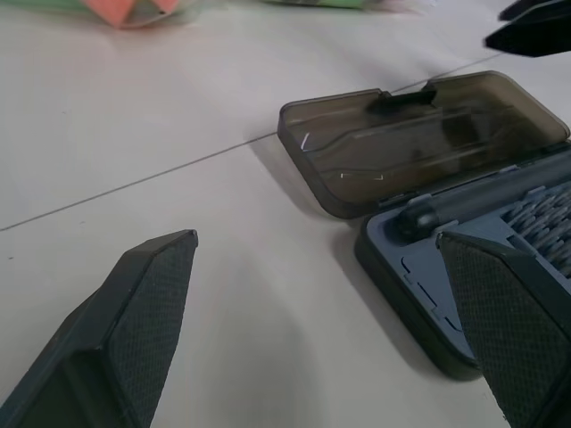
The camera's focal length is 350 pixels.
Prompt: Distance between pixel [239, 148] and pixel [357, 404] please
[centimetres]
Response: 15.0 cm

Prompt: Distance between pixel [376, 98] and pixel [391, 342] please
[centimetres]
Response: 17.2 cm

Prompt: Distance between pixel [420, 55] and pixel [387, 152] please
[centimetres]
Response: 18.1 cm

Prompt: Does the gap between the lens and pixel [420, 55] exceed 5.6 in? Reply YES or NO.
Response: YES

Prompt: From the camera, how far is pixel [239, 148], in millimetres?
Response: 215 mm

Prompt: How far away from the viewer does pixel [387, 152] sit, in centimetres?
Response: 21.6 cm

